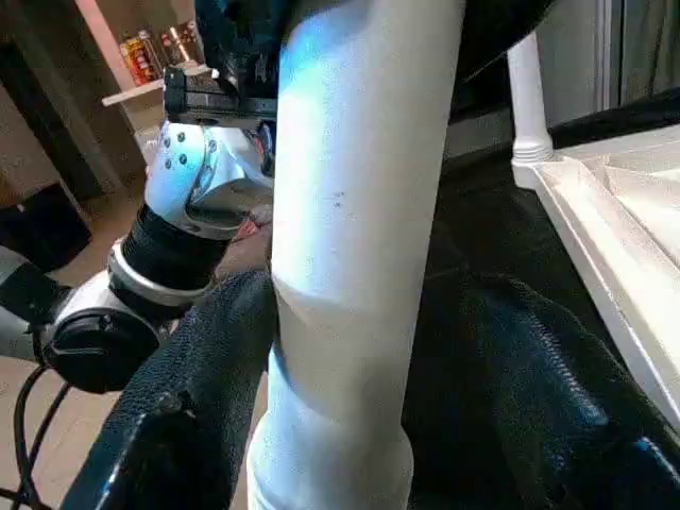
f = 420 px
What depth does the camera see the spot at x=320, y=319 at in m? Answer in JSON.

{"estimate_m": 0.10}

